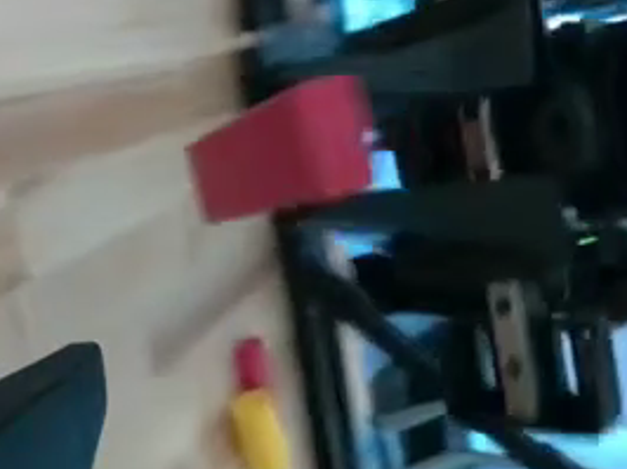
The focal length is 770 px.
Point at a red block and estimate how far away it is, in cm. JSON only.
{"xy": [284, 161], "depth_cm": 16.7}
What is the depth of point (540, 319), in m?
0.219
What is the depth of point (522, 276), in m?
0.205
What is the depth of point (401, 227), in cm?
19.5
